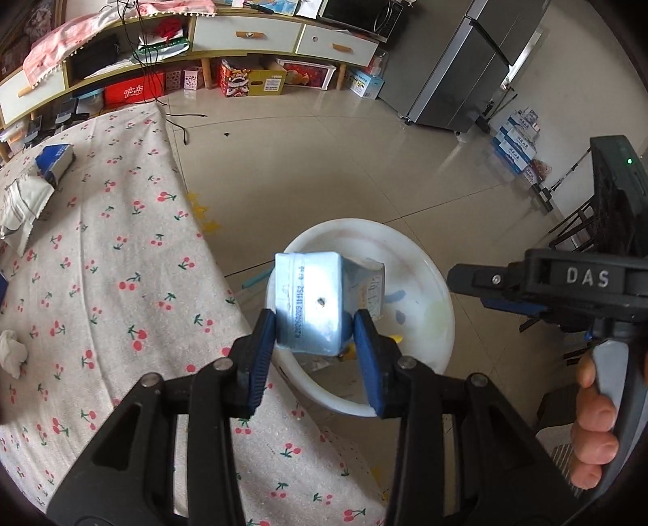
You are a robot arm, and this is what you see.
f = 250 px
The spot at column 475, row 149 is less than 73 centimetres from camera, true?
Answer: No
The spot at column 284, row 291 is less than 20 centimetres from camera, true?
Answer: Yes
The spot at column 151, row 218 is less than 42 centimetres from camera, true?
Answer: Yes
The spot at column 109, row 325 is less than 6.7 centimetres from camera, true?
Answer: No
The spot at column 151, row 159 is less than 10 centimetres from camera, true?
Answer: No
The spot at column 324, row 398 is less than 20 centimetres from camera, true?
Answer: Yes
